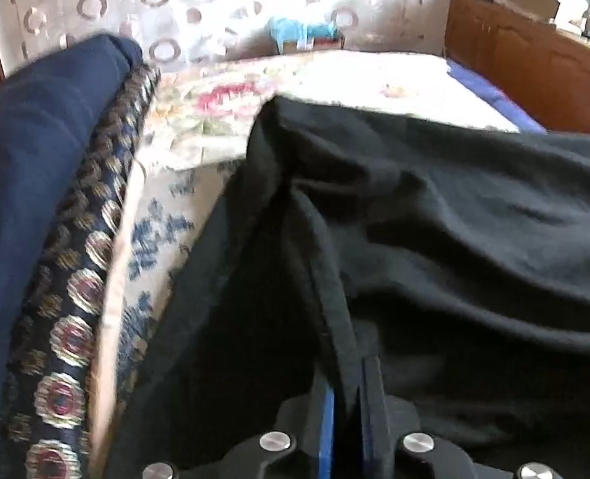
[request] is the point at (x=348, y=370) more distant from the lens than the black garment seen at (x=512, y=245)
[reply] no
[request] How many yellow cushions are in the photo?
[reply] There are no yellow cushions in the photo.
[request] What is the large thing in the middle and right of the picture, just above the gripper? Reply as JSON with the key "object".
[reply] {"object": "black cloth"}
[request] Depth to the point at (x=558, y=97), please. [cm]
[reply] Depth: 128.7 centimetres.
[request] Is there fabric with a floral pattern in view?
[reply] Yes, there is.
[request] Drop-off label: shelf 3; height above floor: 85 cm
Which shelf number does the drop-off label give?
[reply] The drop-off label gives shelf 3.
